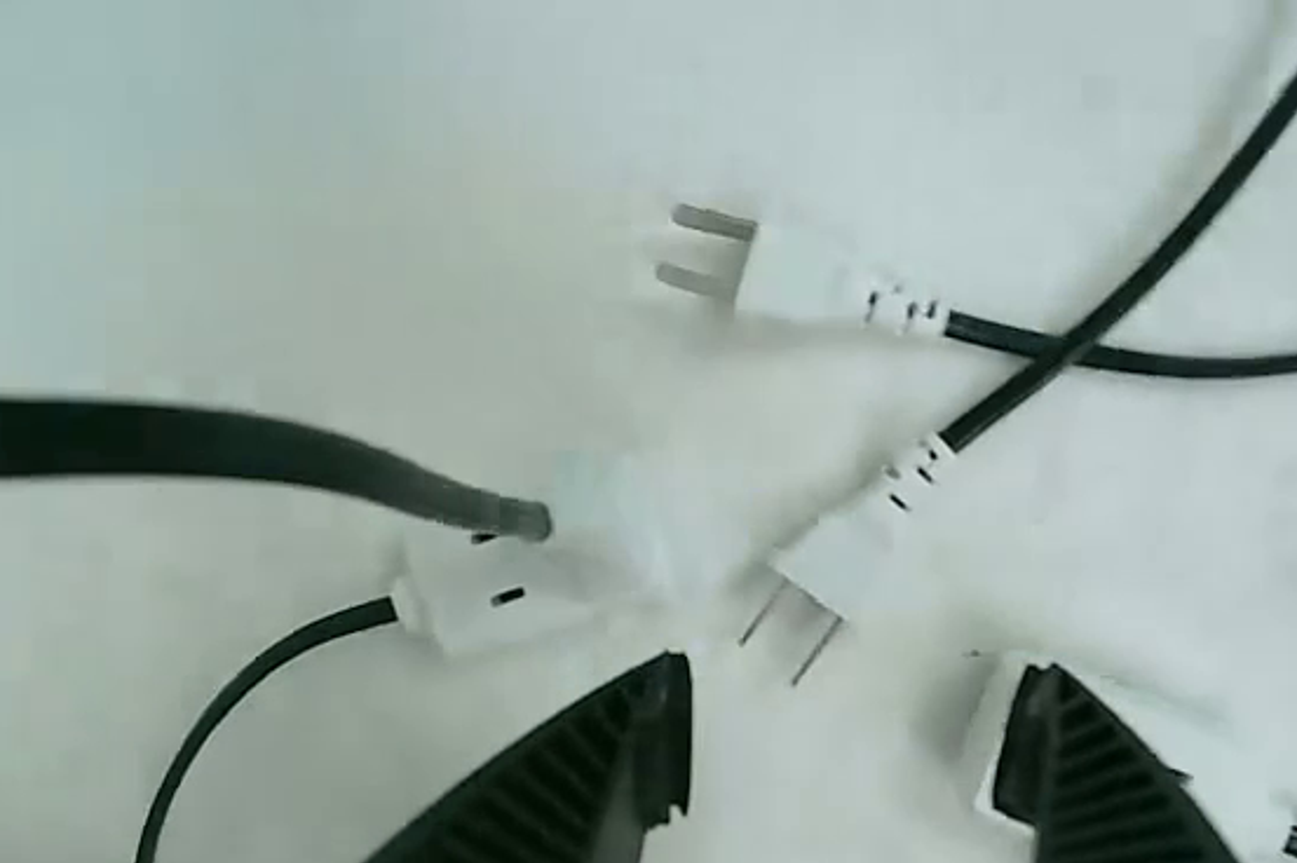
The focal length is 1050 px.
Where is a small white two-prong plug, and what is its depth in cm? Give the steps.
Position in the image: (786, 270)
Edges: (797, 321), (814, 231)
Size in the image = √((814 − 797)² + (321 − 231)²) = 92 px
Actual size ≈ 1.7 cm
Depth = focal length × actual size / size in the image = 1050 × 1.7 / 92 = 19.4 cm
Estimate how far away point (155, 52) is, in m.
0.22
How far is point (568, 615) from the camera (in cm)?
21.4
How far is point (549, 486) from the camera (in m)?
0.21
